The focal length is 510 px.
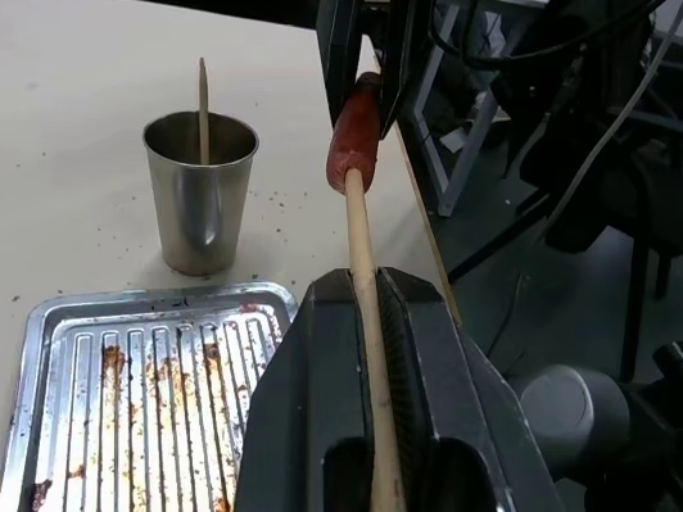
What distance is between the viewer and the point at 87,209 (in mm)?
332

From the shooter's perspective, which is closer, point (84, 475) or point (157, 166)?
point (84, 475)

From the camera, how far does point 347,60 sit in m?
0.177

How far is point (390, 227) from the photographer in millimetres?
392

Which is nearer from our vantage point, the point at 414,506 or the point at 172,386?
the point at 414,506

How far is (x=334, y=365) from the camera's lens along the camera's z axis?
0.066m

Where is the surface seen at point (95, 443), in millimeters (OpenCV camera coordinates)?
(-107, 82, 217)

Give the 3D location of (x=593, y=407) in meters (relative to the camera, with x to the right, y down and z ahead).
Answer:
(0.205, 0.124, 0.418)

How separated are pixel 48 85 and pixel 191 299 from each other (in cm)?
30.0

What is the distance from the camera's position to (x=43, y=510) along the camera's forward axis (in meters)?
0.193

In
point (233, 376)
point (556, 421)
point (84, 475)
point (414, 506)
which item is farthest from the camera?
point (556, 421)

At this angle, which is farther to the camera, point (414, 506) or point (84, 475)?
point (84, 475)

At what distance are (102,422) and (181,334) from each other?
0.060 metres

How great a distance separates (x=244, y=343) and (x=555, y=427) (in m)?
0.288

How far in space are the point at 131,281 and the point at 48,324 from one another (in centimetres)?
5.1

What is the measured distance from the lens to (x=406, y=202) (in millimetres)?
423

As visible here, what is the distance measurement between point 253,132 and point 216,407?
0.503 ft

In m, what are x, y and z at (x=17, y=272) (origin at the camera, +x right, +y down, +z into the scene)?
(-0.184, 0.010, 0.279)

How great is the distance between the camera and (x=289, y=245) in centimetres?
34.8

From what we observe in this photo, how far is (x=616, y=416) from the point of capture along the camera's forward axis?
16.35 inches

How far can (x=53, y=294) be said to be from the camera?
272 mm

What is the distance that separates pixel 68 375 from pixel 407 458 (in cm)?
22.3

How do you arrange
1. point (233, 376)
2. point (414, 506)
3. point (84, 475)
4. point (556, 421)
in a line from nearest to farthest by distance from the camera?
point (414, 506), point (84, 475), point (233, 376), point (556, 421)
